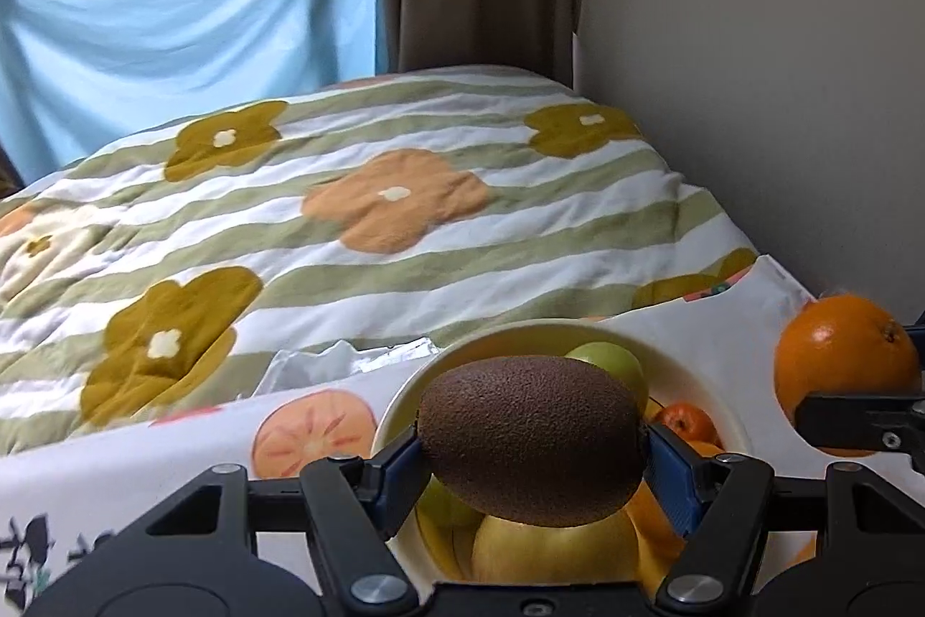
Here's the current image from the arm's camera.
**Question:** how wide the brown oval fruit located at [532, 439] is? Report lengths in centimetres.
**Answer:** 6.0 centimetres

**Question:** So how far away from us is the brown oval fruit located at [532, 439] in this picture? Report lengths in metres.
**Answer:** 0.127 metres

